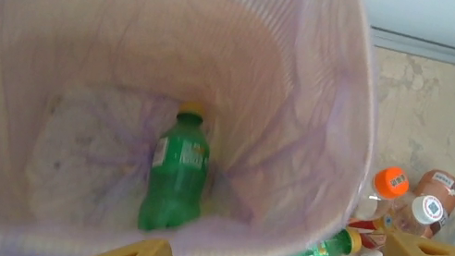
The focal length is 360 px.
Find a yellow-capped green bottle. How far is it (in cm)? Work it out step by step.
Location: (169, 205)
Opposite edges: (152, 163), (206, 173)
Apparent size = sqrt((206 - 152)**2 + (173 - 163)**2) = 55 px
True size ~ 5.9 cm
Distance = focal length * true size / apparent size = 360 * 5.9 / 55 = 38.6 cm
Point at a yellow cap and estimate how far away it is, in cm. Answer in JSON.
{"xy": [188, 107], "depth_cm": 45.3}
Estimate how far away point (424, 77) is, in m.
0.698
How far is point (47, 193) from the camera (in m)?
0.380
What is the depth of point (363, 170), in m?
0.179
